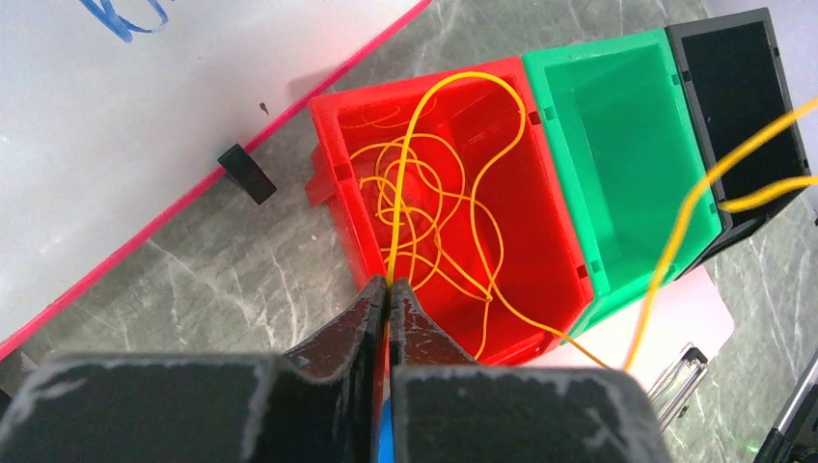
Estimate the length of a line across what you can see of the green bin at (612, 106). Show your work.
Real span ~ 17.5 cm
Edge pixels: (600, 41), (645, 293)
Apparent span = sqrt((645 - 600)**2 + (293 - 41)**2) = 256 px
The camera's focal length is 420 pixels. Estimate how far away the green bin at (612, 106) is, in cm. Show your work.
Depth = focal length * real span / apparent span = 420 * 17.5 / 256 = 28.7 cm
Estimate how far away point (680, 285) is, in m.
0.372
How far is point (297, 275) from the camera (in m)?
0.252
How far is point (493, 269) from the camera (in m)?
0.295
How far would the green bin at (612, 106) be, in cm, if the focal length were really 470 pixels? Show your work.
Depth = focal length * real span / apparent span = 470 * 17.5 / 256 = 32.1 cm
